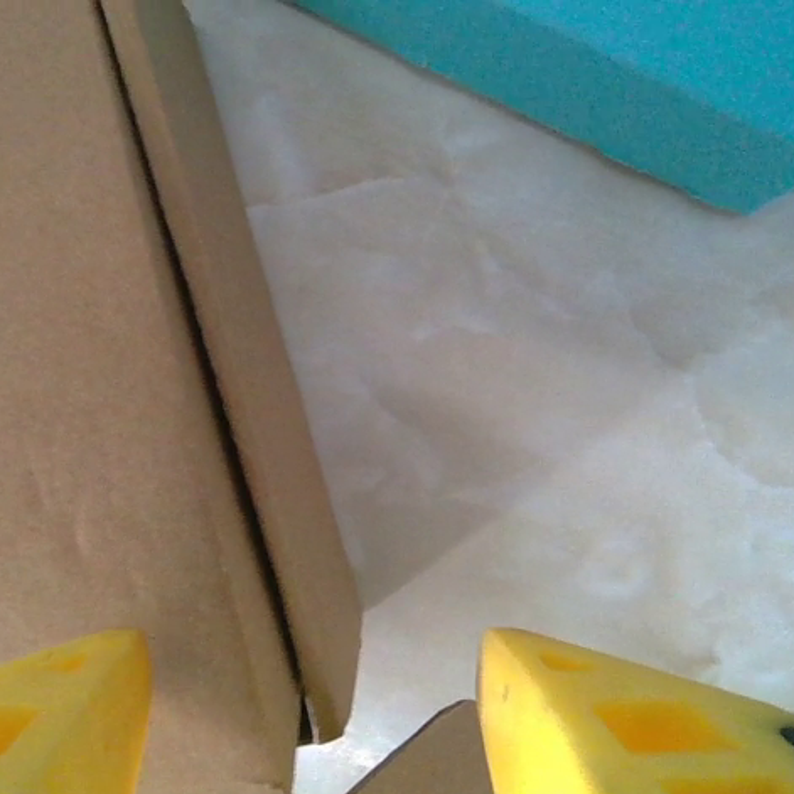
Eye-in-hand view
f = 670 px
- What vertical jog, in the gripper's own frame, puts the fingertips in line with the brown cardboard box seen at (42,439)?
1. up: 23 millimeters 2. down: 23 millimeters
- 1
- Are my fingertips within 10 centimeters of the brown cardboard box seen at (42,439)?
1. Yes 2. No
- 1
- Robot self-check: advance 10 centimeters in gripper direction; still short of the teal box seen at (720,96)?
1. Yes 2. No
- 2
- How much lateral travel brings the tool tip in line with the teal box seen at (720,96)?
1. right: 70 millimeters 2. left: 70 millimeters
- 1
